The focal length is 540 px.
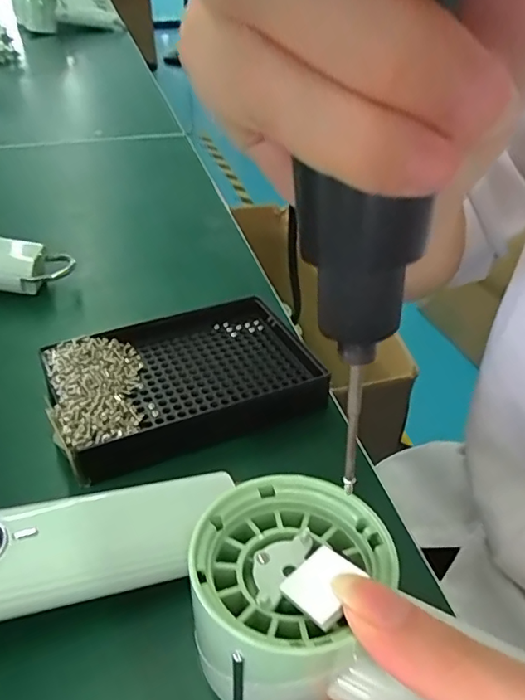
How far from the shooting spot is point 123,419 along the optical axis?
26.3 cm

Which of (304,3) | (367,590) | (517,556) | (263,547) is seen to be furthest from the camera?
(517,556)

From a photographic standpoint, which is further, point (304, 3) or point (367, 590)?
point (367, 590)

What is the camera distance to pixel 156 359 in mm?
314

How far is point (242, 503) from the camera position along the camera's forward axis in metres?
0.179

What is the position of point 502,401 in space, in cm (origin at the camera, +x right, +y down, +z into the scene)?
(12.6, 3.1, 29.2)

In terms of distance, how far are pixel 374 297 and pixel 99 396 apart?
6.69 inches

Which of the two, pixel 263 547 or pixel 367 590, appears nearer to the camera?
pixel 367 590

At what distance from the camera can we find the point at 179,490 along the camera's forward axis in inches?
8.59

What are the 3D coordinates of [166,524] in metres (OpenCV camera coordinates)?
(-0.038, 0.070, 0.202)

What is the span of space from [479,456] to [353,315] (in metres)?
0.209

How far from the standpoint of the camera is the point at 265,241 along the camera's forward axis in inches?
51.81

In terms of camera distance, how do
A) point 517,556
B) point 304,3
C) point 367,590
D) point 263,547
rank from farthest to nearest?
point 517,556 → point 263,547 → point 367,590 → point 304,3

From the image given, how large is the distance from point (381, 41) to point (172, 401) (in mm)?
211

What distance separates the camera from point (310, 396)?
0.300m

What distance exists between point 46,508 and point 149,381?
0.106 metres

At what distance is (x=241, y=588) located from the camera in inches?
6.27

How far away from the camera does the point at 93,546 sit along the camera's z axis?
7.38 inches

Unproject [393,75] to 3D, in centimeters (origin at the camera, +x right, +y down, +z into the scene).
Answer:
(2.2, -4.4, 10.3)

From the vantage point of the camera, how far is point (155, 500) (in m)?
0.212

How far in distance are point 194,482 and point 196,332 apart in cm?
13.0

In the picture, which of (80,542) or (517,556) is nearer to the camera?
(80,542)

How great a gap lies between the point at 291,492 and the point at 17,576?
99 mm
